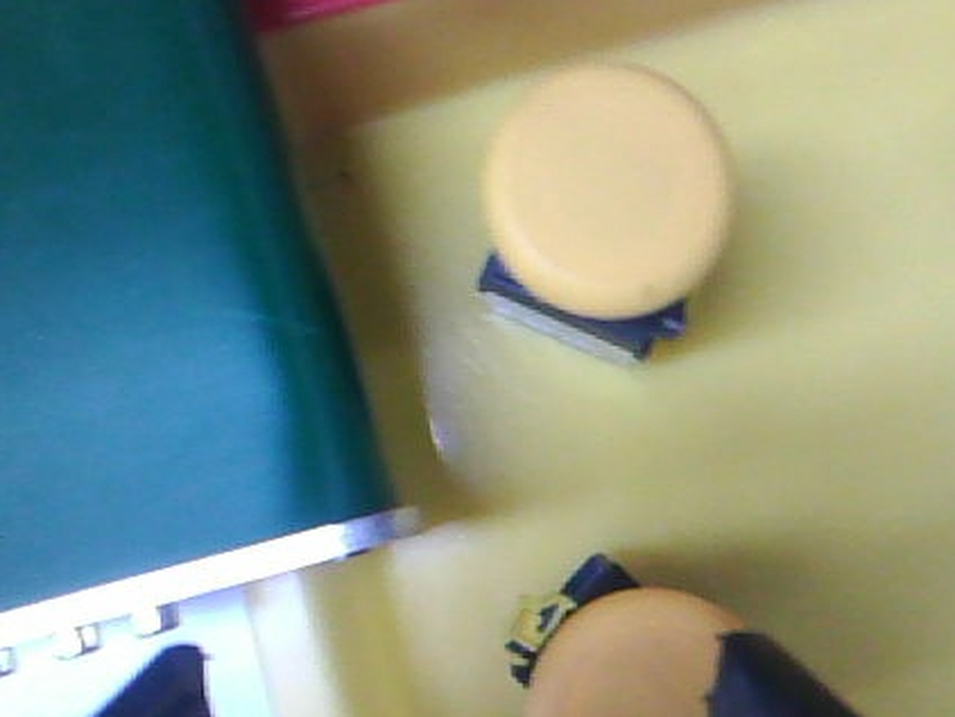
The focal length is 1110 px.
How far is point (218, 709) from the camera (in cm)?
24.7
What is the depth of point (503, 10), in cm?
23.0
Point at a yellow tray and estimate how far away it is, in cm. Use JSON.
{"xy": [908, 448], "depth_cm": 24.1}
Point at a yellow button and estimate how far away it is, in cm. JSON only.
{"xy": [607, 170], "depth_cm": 17.0}
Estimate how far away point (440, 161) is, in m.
0.25
